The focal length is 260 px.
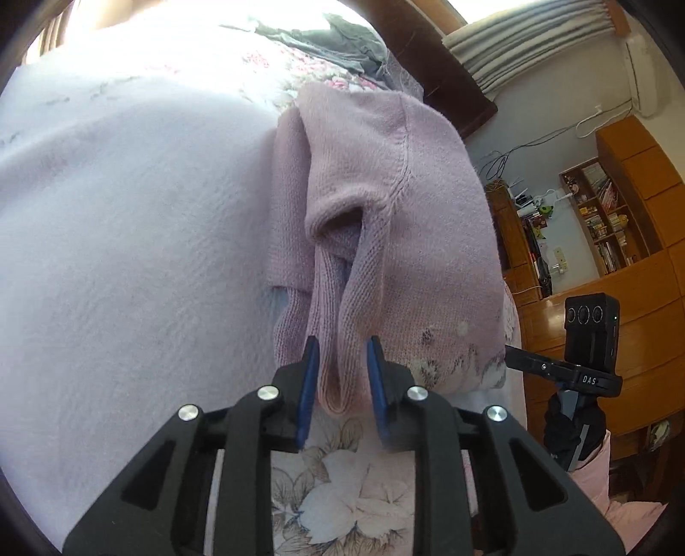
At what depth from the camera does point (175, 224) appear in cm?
13.6

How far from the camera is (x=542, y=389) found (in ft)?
4.488

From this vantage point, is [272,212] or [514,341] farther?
[514,341]

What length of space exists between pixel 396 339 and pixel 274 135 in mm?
202

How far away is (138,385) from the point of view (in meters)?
0.100

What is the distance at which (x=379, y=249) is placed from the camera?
129 mm

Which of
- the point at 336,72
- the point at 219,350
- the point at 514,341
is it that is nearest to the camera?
the point at 219,350

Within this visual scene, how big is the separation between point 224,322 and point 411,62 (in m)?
1.741

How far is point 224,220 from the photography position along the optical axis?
6.28 inches

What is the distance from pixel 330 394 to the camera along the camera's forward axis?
131 mm

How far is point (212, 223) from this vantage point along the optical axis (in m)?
0.153

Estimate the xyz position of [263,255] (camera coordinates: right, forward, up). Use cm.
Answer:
(-5.5, 17.4, 1.7)

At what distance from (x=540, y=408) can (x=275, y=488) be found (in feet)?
6.755

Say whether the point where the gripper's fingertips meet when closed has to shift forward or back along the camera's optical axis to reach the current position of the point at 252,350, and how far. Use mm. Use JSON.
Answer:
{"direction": "forward", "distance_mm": 22}

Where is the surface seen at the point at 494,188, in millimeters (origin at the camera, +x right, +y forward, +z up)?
(1425, 2073, 875)

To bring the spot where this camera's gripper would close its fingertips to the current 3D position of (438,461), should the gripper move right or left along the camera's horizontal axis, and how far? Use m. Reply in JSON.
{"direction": "right", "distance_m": 0.024}

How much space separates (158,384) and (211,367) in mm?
35

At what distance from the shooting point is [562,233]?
193.0 cm

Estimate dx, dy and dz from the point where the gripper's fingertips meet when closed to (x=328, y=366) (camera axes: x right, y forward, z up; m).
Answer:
(-0.008, 0.001, -0.010)

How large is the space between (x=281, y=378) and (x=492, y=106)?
2084mm

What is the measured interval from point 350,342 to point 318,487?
117 mm

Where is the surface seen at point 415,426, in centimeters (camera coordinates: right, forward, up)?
(2.2, 7.0, -4.5)

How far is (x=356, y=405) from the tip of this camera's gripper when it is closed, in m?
0.033

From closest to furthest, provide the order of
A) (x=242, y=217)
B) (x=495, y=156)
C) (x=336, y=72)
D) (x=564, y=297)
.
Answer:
(x=242, y=217) → (x=336, y=72) → (x=564, y=297) → (x=495, y=156)

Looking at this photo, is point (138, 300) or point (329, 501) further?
point (329, 501)

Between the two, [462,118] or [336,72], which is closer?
[336,72]

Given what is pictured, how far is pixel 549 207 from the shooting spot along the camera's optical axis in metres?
2.027
